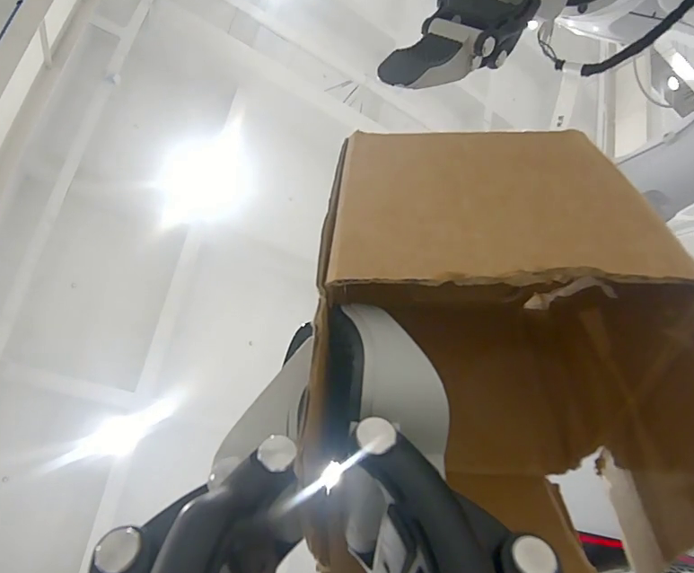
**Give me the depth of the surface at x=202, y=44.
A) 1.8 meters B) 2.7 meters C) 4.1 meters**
C)

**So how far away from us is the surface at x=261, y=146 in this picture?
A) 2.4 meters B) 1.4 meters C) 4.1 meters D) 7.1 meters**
C)

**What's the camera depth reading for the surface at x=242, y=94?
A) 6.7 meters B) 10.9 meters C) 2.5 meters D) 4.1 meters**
D)

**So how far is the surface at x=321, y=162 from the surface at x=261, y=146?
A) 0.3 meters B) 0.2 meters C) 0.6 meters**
C)

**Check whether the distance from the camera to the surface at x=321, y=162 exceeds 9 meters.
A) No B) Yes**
A)

